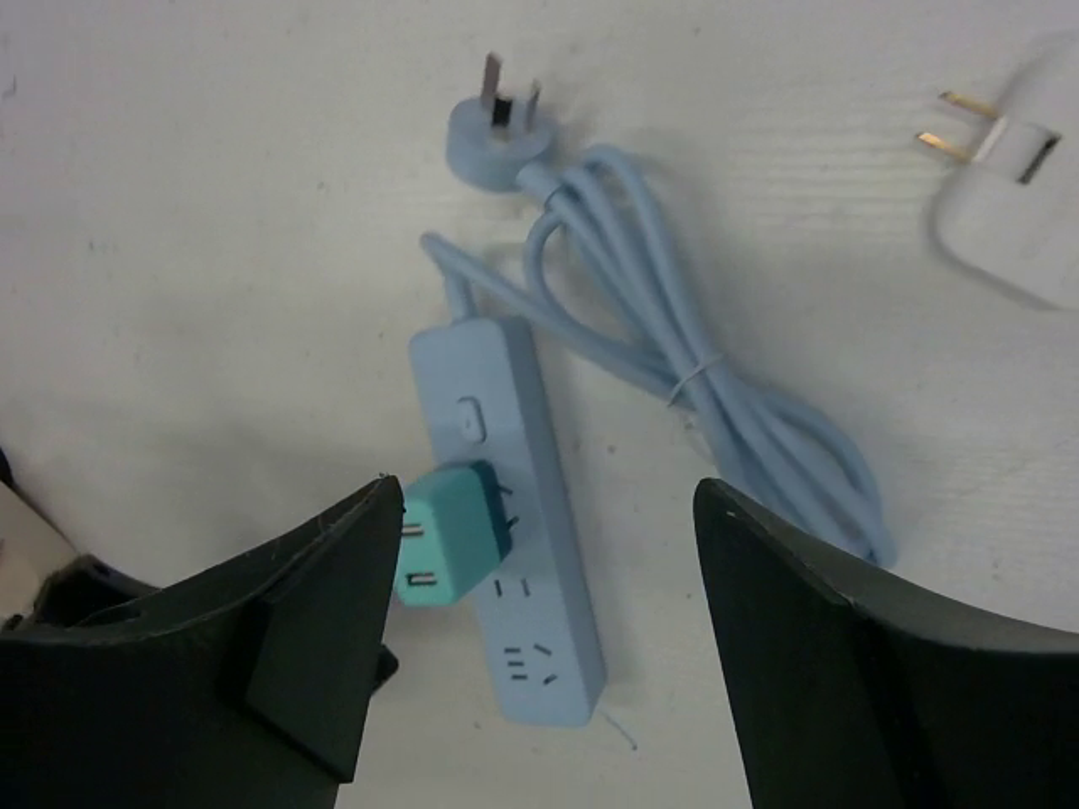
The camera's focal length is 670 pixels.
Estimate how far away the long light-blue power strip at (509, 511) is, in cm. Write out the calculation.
True span: about 17.4 cm
Endpoints: (464, 319), (561, 726)
Apparent span = sqrt((561 - 464)^2 + (726 - 319)^2) = 418 px
Distance = focal length * true span / apparent span = 670 * 17.4 / 418 = 27.9 cm
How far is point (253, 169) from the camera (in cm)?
30.2
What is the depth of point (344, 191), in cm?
28.7
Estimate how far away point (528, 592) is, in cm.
27.1
